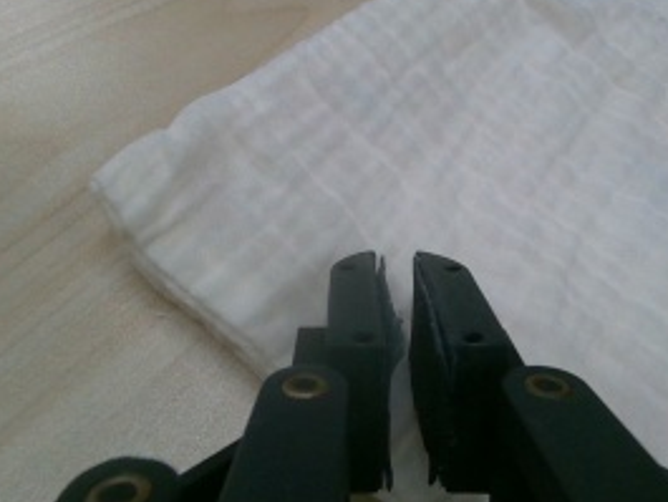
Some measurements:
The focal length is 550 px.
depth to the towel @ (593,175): 13.8 cm
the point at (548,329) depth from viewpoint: 10.2 cm
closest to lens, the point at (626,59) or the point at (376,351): the point at (376,351)
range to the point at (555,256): 11.6 cm
